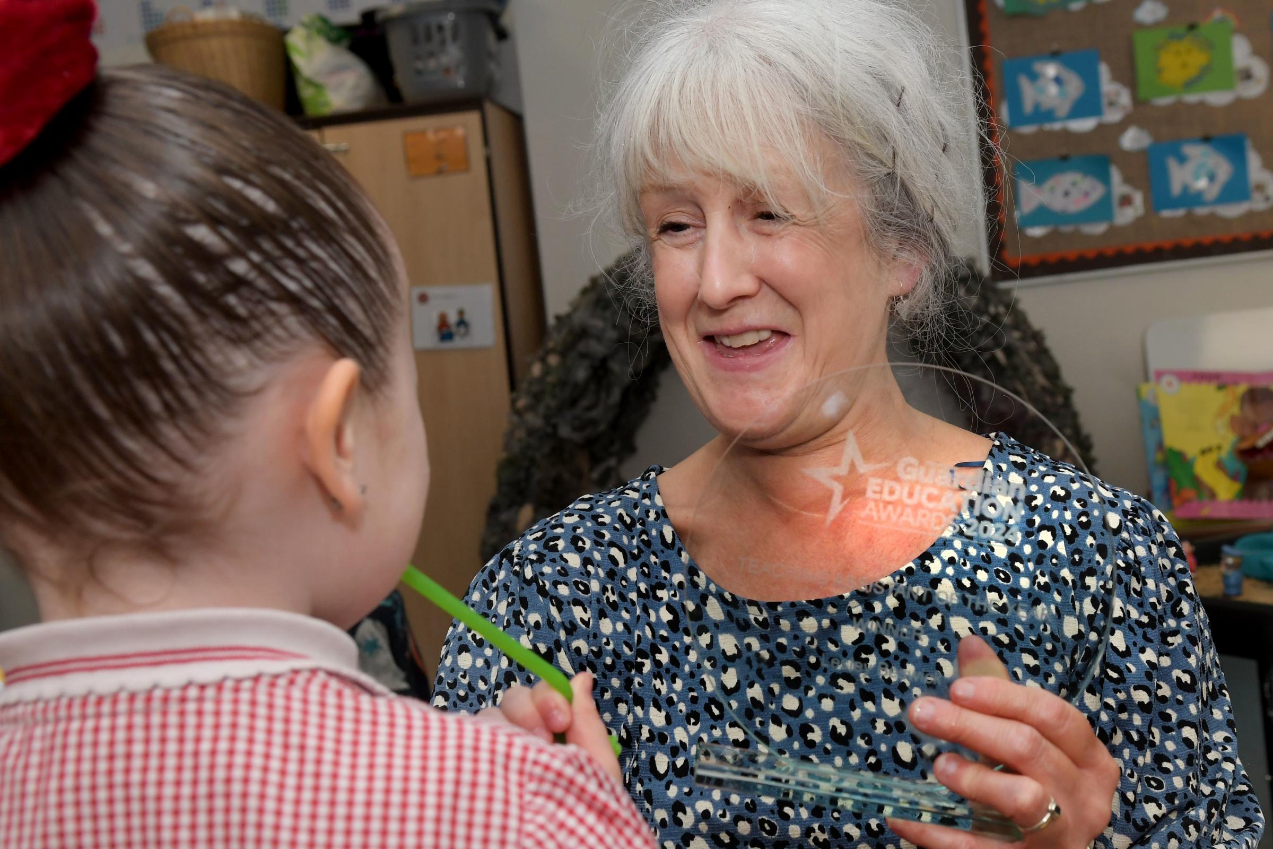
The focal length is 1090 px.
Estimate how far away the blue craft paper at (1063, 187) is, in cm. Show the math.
Opposite edges: (1014, 191), (1111, 191)
True size ≈ 28.1 cm
Apparent size = 1111 − 1014 = 97 px
Distance = focal length × true size ÷ apparent size = 1090 × 28.1 ÷ 97 = 315.8 cm
